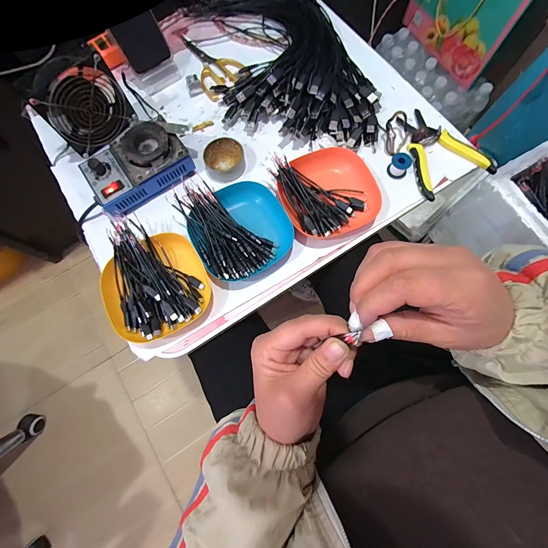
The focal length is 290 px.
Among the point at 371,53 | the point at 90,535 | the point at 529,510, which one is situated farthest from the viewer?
the point at 90,535

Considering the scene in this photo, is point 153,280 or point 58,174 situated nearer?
point 153,280

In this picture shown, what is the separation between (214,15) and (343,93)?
331 mm

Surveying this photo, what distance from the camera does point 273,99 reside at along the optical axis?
1.544 feet

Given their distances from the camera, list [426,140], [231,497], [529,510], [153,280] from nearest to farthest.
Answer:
[529,510]
[231,497]
[153,280]
[426,140]

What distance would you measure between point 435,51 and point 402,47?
10.6cm

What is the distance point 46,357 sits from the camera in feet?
3.00

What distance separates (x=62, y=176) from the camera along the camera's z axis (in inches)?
18.94

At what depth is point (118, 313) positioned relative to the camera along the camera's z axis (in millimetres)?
390

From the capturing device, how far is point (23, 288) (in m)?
0.97

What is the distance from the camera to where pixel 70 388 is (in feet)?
2.88

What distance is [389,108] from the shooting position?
1.608ft

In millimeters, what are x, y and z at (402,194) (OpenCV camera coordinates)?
(200, -124, 452)

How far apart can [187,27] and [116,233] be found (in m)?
0.46

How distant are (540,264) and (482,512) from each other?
0.17 meters

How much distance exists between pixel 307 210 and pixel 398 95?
0.28 m

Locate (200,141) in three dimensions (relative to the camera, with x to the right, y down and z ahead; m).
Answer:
(-0.126, -0.225, 0.491)

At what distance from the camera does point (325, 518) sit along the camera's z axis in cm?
20.9

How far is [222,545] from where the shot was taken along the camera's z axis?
0.23m

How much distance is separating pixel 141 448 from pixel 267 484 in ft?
2.59

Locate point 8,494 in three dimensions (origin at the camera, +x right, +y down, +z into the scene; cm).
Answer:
(-71.2, 59.3, 77.6)

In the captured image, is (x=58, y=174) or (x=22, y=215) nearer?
(x=58, y=174)

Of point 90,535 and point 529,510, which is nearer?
point 529,510
